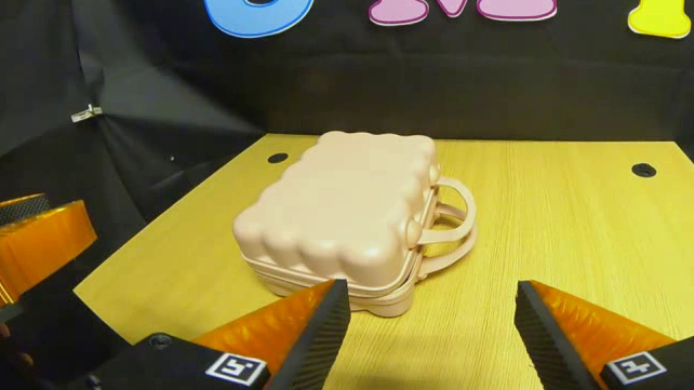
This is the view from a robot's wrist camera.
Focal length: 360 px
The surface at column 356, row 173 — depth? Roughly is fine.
~19 in.
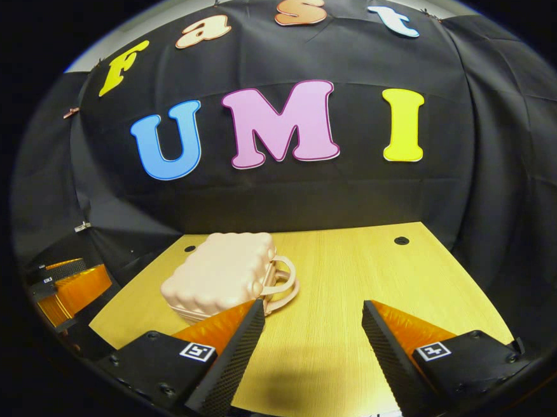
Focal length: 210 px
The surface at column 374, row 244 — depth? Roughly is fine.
~25 in.
